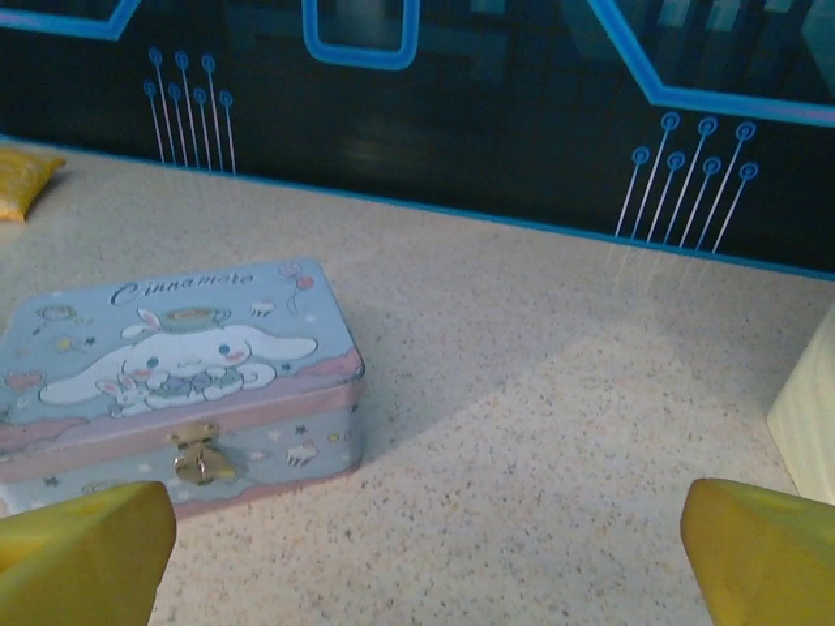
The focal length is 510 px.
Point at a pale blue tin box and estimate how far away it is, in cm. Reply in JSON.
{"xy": [210, 384], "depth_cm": 24.6}
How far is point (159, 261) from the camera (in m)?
0.474
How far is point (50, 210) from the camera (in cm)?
54.6
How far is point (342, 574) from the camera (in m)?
0.250
